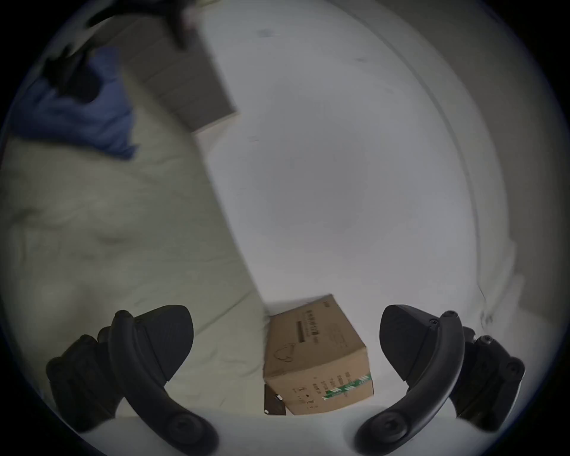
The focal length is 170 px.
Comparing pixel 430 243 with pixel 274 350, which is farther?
pixel 430 243

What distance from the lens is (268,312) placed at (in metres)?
1.15

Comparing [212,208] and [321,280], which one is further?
[321,280]

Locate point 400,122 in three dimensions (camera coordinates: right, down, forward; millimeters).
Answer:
(1057, -973, 1104)

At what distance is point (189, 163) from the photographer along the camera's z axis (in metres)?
0.71

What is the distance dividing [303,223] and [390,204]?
0.71m

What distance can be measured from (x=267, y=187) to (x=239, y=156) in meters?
0.30

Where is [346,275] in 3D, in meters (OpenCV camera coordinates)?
(0.450, 0.339, 1.144)

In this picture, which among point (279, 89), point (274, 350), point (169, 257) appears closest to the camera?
point (169, 257)

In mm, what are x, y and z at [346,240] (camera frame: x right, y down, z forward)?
(434, 84, 1131)

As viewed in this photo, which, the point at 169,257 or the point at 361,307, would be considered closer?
the point at 169,257

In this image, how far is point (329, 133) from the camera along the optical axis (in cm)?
109.5

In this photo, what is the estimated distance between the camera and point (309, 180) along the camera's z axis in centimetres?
110.7

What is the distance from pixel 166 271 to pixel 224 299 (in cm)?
31.3

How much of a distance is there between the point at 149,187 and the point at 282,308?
1.11m

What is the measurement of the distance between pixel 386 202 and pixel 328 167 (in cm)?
52.2

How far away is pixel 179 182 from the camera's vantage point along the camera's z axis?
570mm

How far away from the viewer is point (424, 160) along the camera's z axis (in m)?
1.12

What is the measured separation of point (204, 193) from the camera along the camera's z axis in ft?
2.67

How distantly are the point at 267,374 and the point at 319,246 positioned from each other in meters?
0.84

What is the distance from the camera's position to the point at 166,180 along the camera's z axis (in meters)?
0.48

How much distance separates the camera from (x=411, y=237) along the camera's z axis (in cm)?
114.2

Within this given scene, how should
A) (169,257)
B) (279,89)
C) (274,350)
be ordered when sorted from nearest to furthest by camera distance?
(169,257)
(274,350)
(279,89)
